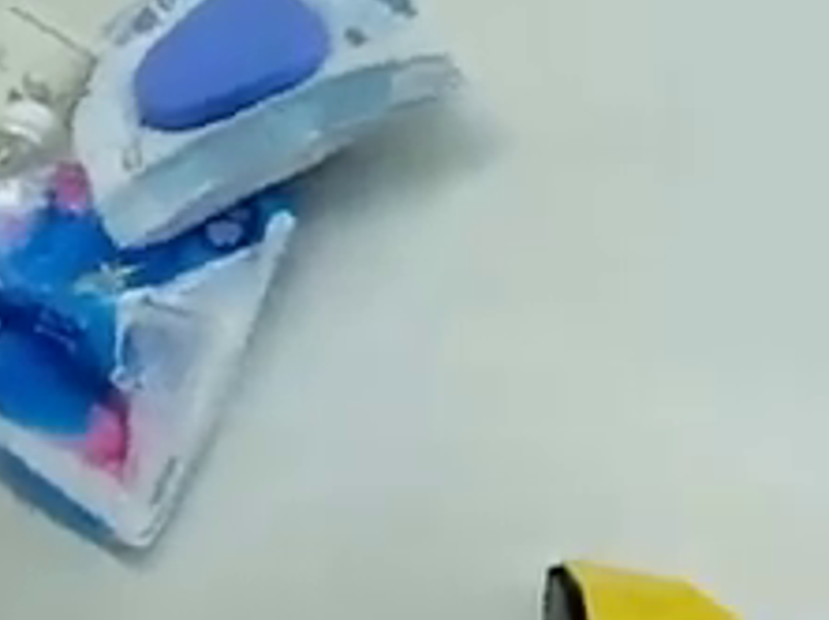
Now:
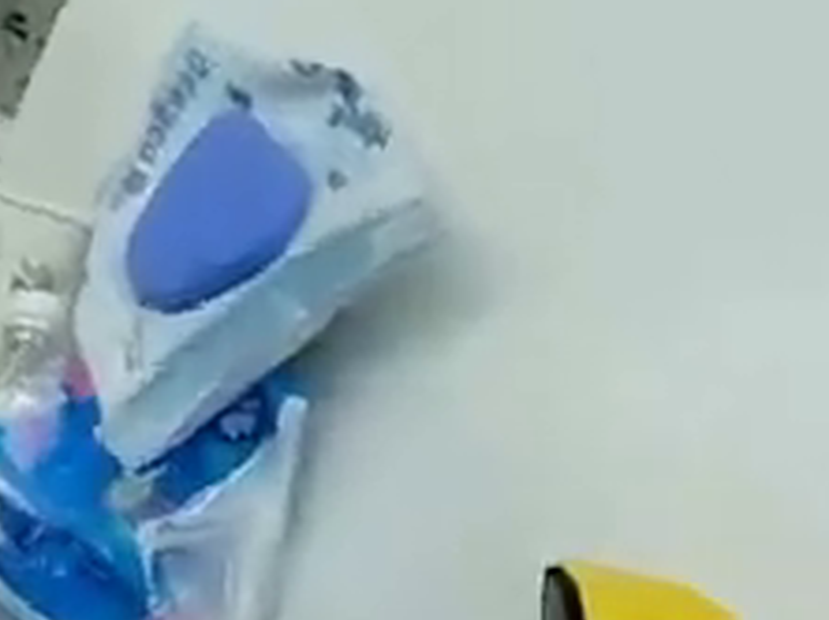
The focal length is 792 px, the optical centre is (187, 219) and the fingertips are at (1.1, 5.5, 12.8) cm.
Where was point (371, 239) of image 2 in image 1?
[391, 79]
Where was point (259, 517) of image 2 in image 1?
[225, 325]
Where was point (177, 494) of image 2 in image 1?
[157, 279]
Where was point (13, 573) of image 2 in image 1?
out of view
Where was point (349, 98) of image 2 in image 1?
out of view
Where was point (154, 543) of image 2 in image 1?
[132, 314]
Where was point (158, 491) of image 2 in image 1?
[134, 281]
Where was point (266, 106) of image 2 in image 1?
out of view
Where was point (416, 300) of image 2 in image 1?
[416, 157]
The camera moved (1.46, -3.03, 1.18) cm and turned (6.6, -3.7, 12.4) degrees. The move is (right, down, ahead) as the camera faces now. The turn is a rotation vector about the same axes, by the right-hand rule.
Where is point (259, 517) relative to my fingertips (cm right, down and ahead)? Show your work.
Same point in image 1: (225, 325)
Lens distortion: too large to triangulate
Depth: about 18.9 cm
Right of the camera: about 1.8 cm
Down from the camera: about 7.5 cm
From the fingertips = (right, down, depth) - fingertips = (1.8, 7.5, 18.9) - (1.1, 5.5, 12.8) = (0.7, 2.0, 6.1) cm
Would closing now pinch that exact spot? no
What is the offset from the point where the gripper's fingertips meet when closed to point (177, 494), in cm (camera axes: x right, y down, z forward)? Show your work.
Same point in image 1: (157, 279)
Lens distortion: too large to triangulate
Depth: about 21.4 cm
Right of the camera: about -0.3 cm
Down from the camera: about 7.8 cm
From the fingertips = (right, down, depth) - fingertips = (-0.3, 7.8, 21.4) - (1.1, 5.5, 12.8) = (-1.4, 2.3, 8.6) cm
Would closing now pinch that exact spot? no
